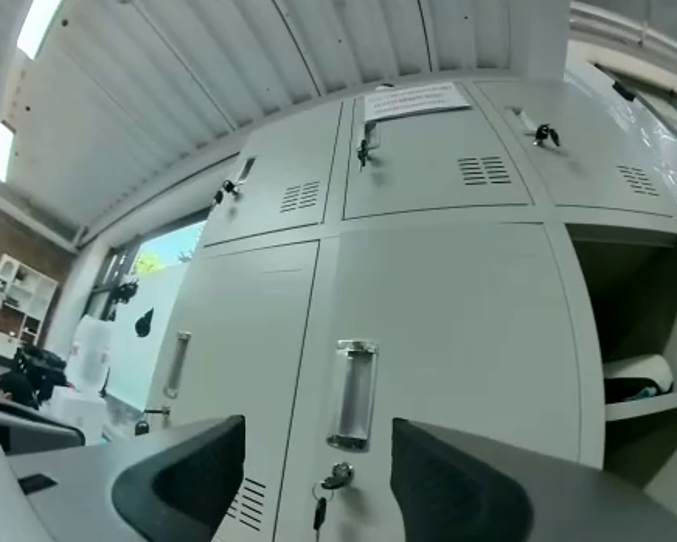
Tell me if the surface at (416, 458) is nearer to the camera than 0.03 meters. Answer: no
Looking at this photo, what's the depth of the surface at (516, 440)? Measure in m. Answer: 0.150 meters
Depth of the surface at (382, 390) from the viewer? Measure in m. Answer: 0.209 meters
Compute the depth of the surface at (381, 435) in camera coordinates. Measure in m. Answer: 0.187 meters
